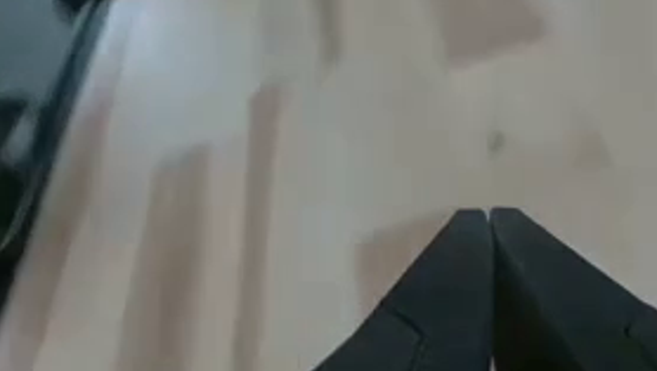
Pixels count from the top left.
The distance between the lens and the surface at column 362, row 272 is 25.8 centimetres.
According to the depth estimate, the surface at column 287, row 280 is 26.9 centimetres from the camera.
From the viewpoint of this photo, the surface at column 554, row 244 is 9.2 centimetres away.
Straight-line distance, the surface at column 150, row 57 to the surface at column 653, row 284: 28.1 centimetres.
